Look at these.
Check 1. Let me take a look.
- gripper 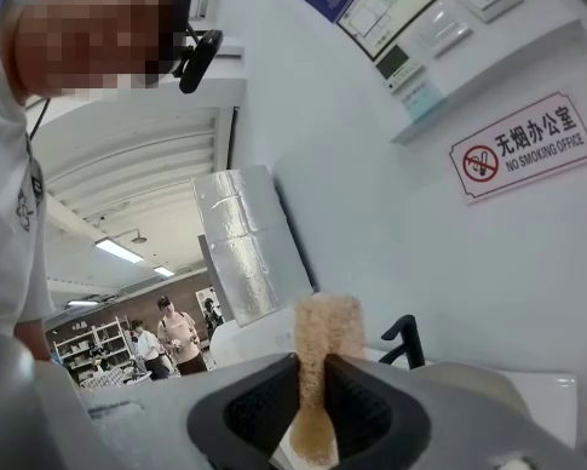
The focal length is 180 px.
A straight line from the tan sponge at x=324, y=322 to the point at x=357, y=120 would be 52.6 centimetres long.
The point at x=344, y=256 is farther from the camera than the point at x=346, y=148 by 11.6 centimetres.
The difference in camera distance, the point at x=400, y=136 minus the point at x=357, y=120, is -11.7 centimetres.
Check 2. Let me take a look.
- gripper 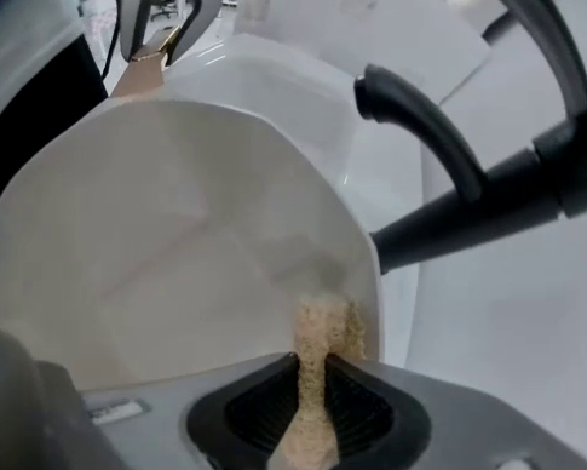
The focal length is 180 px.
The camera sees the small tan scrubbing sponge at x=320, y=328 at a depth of 10.1 centimetres.
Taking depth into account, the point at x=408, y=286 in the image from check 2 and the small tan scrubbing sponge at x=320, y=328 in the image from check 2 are 11.4 centimetres apart.
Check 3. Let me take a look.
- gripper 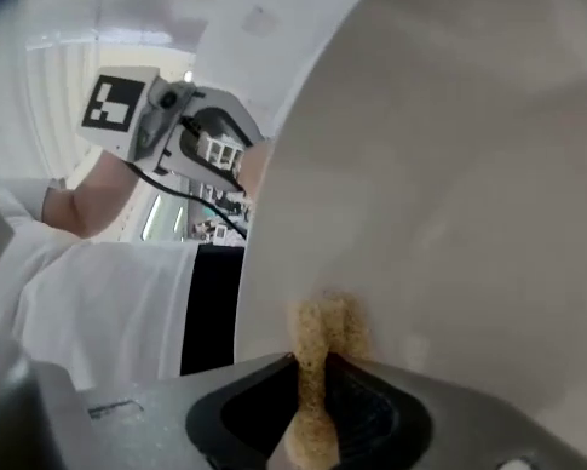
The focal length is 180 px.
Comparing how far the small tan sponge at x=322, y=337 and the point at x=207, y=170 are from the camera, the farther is the point at x=207, y=170.
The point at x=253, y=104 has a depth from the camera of 42.9 centimetres.
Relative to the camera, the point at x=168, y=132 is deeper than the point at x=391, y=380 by 11.5 centimetres.
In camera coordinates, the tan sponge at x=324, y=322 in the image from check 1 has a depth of 9.6 centimetres.
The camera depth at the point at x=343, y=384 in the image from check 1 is 6.9 centimetres.
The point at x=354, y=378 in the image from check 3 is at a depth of 6.2 centimetres.
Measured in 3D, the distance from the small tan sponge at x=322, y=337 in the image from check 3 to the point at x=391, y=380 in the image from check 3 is 5.0 centimetres.
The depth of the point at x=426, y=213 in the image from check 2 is 9.9 centimetres.
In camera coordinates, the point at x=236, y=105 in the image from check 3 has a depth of 17.7 centimetres.
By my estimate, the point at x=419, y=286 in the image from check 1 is 37.8 centimetres from the camera.
